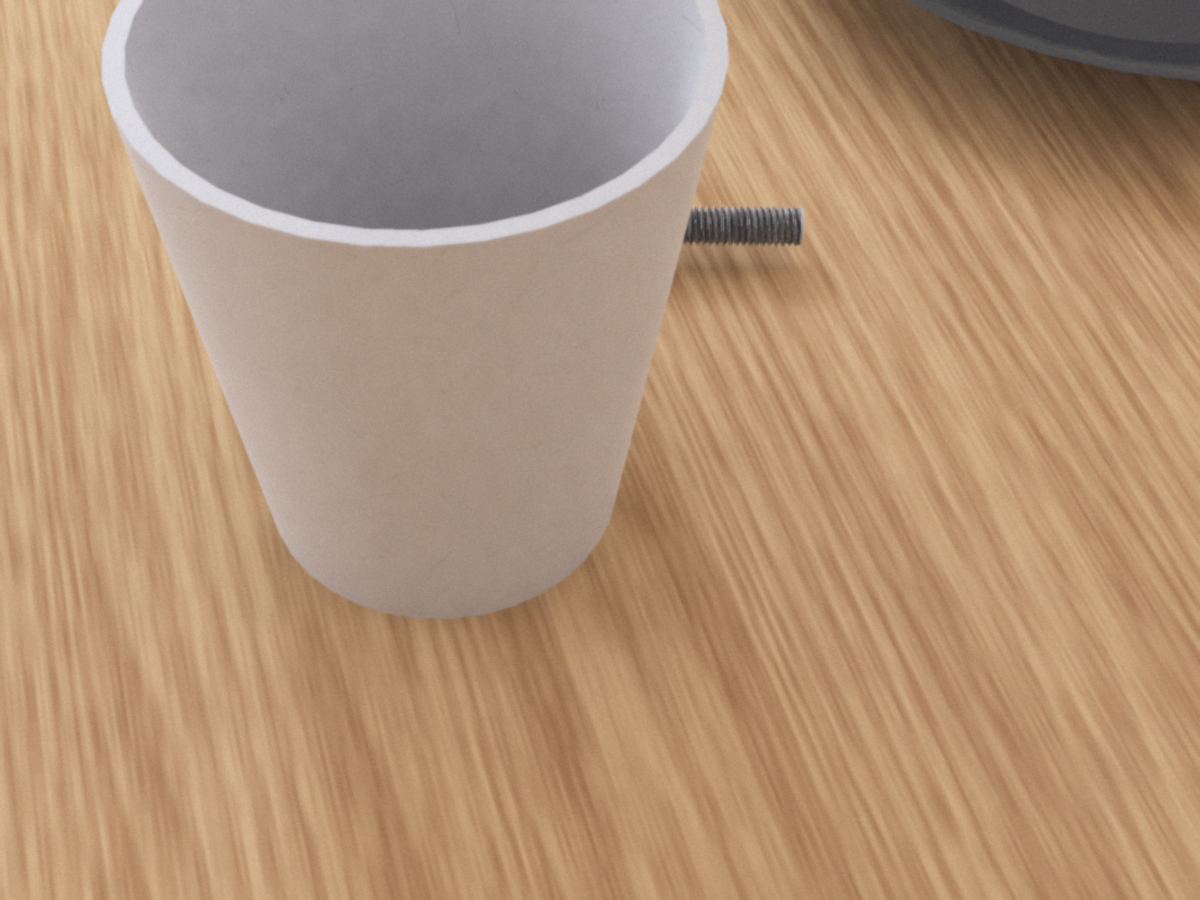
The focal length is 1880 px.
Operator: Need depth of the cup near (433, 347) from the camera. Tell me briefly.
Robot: I'd estimate 248 millimetres.
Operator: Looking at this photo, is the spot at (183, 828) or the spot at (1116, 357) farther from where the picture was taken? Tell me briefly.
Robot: I'd go with the spot at (1116, 357).
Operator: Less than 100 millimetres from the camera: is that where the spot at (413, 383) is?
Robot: no
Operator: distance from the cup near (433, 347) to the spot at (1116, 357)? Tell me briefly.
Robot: roughly 159 millimetres
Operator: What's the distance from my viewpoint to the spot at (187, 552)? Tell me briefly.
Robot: I'd estimate 318 millimetres.
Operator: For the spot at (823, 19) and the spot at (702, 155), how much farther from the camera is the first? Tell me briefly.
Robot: The spot at (823, 19) sits 166 millimetres further back.
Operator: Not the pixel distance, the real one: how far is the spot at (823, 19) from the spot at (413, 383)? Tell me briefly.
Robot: Somewhere around 205 millimetres.
